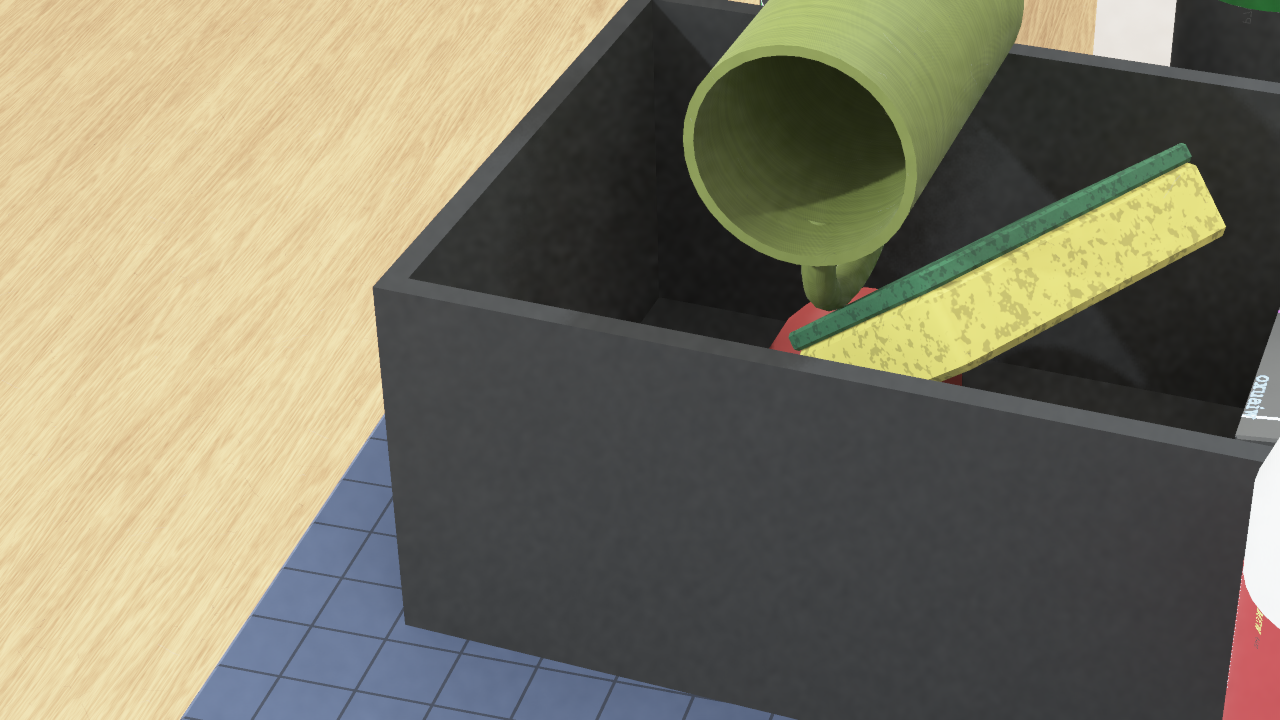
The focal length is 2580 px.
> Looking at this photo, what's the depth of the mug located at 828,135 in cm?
76.5 cm.
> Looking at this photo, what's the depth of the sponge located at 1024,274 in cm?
72.2 cm.
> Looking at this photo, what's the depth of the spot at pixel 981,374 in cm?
87.5 cm.
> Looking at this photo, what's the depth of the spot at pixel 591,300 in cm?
85.5 cm.
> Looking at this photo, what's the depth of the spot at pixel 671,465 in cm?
70.4 cm.
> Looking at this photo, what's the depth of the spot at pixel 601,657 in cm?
75.3 cm.
